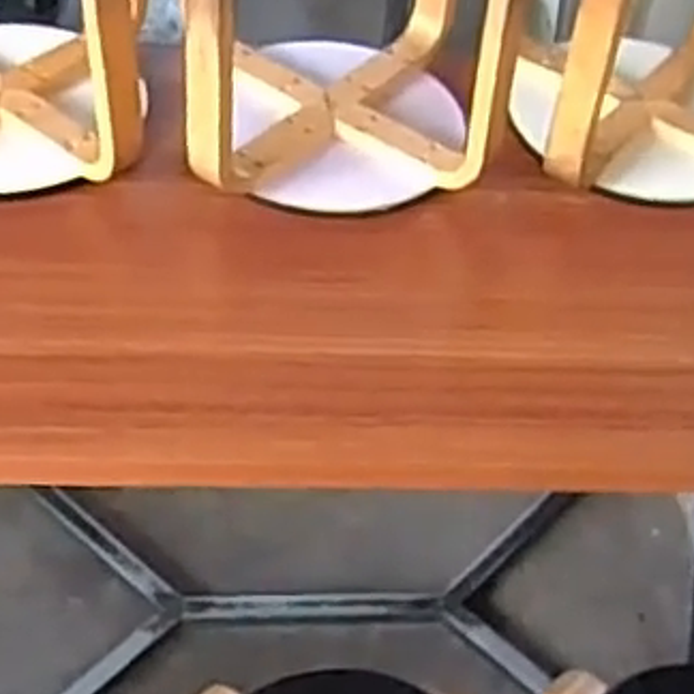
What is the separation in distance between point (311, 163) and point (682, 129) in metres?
0.402

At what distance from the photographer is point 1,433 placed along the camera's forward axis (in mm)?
1032

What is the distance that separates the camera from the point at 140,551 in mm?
1890

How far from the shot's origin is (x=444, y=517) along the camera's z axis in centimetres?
180.8

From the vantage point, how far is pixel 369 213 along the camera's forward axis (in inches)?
47.66

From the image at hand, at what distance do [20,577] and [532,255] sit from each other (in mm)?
899

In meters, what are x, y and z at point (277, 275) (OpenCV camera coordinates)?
(-0.065, -0.067, 1.174)

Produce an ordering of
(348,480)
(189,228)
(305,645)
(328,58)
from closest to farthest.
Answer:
(348,480) → (189,228) → (328,58) → (305,645)

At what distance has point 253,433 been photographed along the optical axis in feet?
3.483

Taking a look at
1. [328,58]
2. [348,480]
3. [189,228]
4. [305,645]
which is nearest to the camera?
[348,480]

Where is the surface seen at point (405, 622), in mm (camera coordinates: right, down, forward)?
(82, 381, 1764)

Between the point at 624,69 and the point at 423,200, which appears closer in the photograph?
the point at 423,200

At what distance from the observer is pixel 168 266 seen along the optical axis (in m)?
1.195

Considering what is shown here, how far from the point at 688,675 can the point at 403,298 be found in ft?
1.492

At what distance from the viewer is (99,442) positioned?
1024mm

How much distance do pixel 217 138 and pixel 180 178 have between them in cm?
12.0

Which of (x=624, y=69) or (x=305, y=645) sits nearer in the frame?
(x=624, y=69)

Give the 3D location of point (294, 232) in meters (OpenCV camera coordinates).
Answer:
(-0.050, -0.109, 1.195)

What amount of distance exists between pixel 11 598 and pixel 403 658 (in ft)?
1.782

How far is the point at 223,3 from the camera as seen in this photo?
41.74 inches

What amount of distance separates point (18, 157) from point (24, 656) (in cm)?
76.4

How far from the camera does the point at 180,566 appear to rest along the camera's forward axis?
1885 mm
